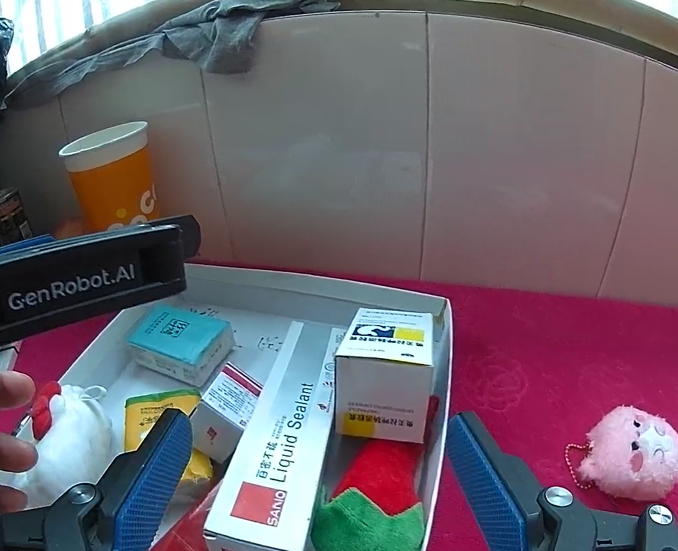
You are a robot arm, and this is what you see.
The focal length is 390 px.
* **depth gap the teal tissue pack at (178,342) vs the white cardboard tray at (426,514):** 11.1 centimetres
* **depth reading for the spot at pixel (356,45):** 27.9 centimetres
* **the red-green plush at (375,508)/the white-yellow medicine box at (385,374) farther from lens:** The white-yellow medicine box
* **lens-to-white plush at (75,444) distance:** 14.0 centimetres
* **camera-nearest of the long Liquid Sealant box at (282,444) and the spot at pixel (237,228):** The long Liquid Sealant box at (282,444)
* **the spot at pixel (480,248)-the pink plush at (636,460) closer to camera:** The pink plush at (636,460)
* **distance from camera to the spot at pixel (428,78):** 28.4 centimetres
